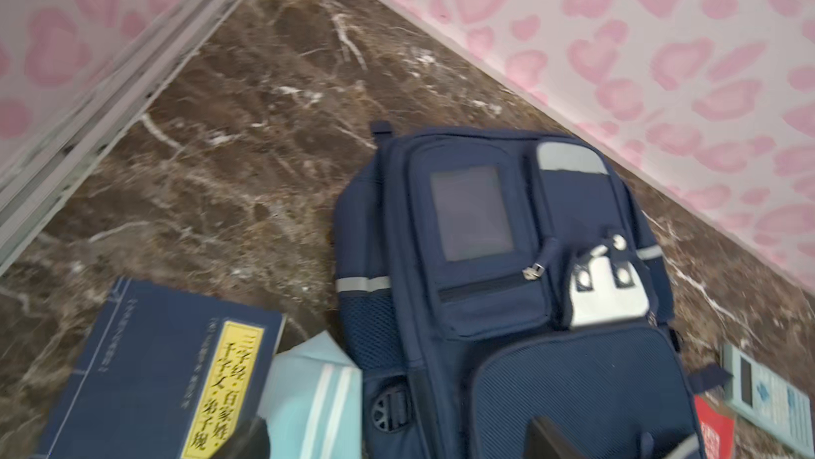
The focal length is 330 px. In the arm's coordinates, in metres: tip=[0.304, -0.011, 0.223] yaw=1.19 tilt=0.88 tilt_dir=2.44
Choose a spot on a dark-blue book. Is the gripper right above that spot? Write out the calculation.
Dark-blue book: at (135, 387)
Where the gripper would land: (318, 399)
Error right in the picture ≈ -0.122 m
Error up in the picture ≈ 0.007 m
Picture right, in the arm's axes = (cos(yaw), sin(yaw)) = (cos(1.19), sin(1.19)) = (0.372, 0.928)
Picture up, in the arm's axes = (-sin(yaw), cos(yaw)) = (-0.928, 0.372)
Move = error right × picture right + error up × picture up = -0.122 × (0.372, 0.928) + 0.007 × (-0.928, 0.372) = (-0.052, -0.111) m
Target = tip + move = (0.304, -0.011) + (-0.052, -0.111) = (0.252, -0.122) m
Length of the move = √((-0.052)² + (-0.111)²) = 0.123 m
Lined up (within 0.02 m)? 0.123 ≥ 0.02, so no
